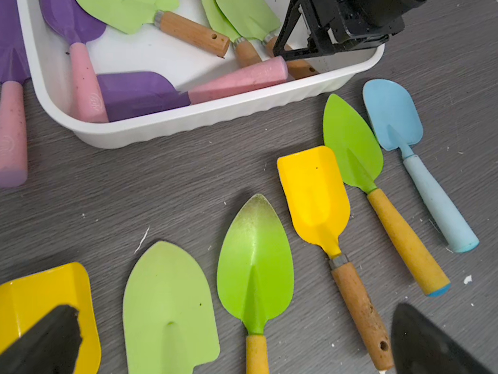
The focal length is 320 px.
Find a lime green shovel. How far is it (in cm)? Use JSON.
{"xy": [168, 314], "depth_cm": 26.7}
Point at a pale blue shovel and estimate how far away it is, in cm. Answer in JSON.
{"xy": [389, 103], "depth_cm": 40.9}
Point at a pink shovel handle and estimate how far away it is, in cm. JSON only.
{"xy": [11, 158], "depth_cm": 26.0}
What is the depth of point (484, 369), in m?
0.070
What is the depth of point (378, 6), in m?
0.267
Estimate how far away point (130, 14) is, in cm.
36.4
